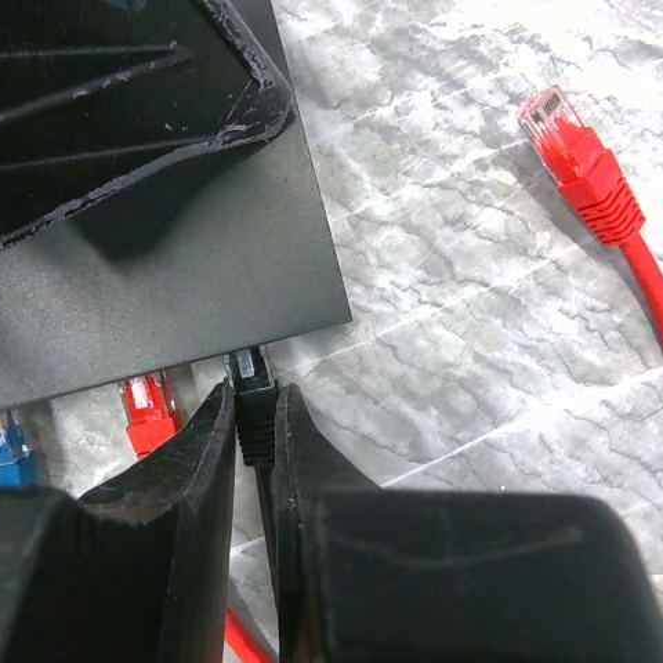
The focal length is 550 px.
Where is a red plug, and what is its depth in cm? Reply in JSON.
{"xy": [586, 169], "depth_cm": 13.2}
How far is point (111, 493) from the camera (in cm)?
7.4
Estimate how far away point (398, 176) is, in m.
0.153
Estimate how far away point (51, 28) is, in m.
0.076
